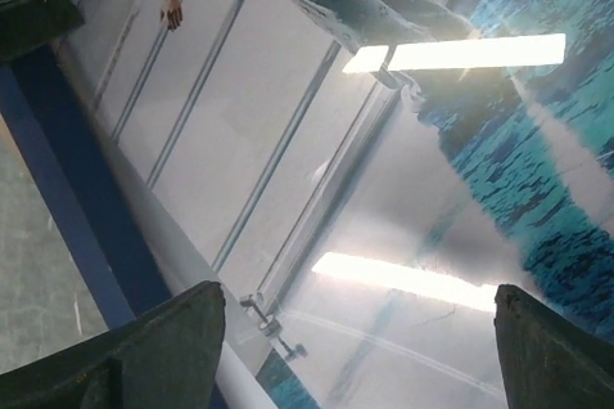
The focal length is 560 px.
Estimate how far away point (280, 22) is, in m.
0.177
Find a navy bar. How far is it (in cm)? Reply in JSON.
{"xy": [30, 88], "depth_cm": 21.4}
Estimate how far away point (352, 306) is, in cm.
19.3
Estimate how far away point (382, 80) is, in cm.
16.6
